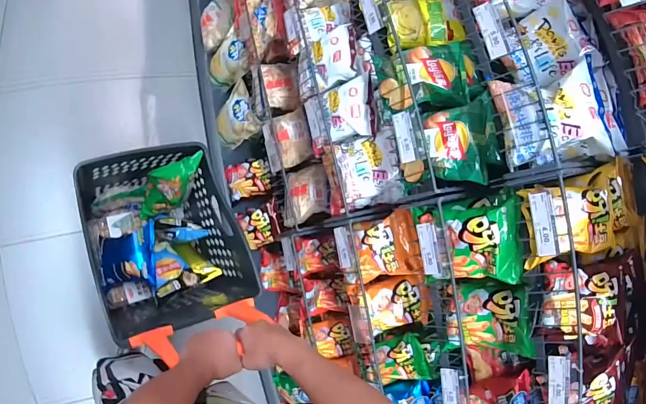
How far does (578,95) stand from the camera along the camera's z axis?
20.25 inches

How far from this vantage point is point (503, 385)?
0.774 metres

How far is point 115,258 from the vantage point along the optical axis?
0.909 m

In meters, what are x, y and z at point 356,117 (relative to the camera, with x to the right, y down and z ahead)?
(0.080, -0.204, 0.924)

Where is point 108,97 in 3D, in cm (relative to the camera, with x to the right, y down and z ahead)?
(-84.6, -43.0, 134.7)

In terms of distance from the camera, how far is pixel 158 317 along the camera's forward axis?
886 millimetres

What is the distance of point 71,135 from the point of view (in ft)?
4.052

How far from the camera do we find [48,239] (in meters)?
1.151

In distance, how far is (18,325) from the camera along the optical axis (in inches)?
40.32

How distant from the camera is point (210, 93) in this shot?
1.508 m

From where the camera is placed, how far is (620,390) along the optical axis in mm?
503
